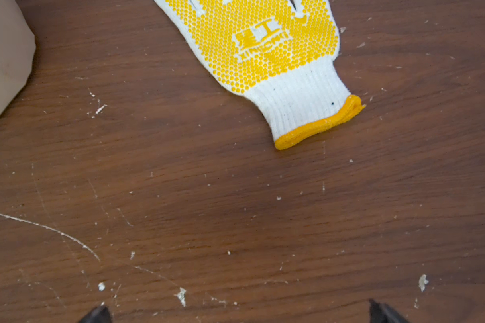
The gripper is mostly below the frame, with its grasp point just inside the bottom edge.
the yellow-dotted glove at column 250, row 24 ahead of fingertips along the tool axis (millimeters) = 205
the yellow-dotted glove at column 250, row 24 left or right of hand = right
